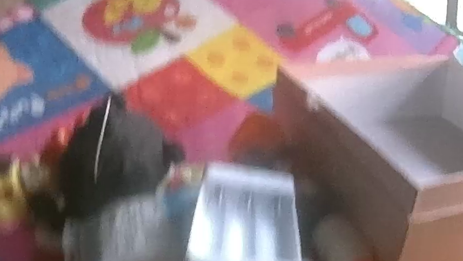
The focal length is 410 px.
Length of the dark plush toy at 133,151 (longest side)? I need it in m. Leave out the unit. 0.085
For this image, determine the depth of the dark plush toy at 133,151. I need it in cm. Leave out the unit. 23.7
